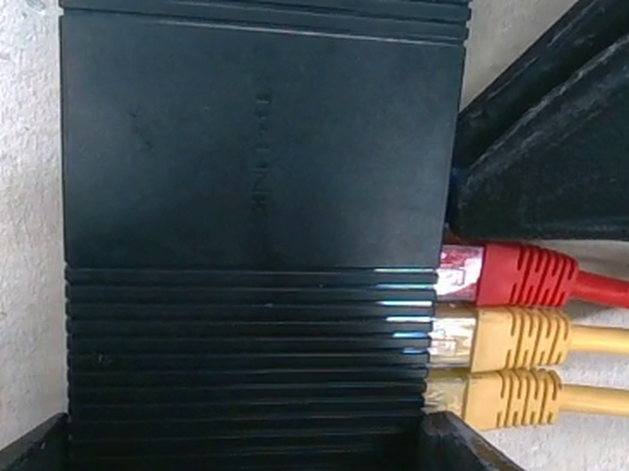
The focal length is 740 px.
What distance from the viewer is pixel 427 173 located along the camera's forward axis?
12.8cm

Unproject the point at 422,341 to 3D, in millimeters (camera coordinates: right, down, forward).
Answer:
(20, 19, 133)

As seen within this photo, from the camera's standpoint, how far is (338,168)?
0.12 meters

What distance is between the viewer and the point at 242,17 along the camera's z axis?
116 mm

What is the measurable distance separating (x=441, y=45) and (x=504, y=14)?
1.65 inches

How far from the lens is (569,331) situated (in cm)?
15.0

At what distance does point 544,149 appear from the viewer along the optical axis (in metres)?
0.12

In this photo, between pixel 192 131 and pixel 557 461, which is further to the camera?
pixel 557 461

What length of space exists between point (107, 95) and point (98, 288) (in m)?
0.03

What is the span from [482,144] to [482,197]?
0.64 inches

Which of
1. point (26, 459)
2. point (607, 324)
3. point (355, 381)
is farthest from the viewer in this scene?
point (607, 324)

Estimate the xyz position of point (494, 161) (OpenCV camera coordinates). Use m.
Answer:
(0.030, -0.012, 0.127)

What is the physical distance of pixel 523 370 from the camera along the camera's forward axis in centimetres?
15.3

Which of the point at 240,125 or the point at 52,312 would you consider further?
the point at 52,312

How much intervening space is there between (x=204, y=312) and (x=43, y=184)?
43 millimetres

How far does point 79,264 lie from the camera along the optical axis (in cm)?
11.8

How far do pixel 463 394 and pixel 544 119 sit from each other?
0.06 meters

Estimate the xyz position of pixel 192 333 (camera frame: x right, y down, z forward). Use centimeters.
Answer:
(-2.1, 1.7, 12.4)

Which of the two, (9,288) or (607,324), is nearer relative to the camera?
(9,288)

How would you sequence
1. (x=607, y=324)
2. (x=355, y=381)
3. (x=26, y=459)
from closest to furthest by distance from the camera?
1. (x=26, y=459)
2. (x=355, y=381)
3. (x=607, y=324)

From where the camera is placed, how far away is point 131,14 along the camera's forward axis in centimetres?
11.3

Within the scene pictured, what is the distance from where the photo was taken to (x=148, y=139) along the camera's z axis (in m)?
0.12

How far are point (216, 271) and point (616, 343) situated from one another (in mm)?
99
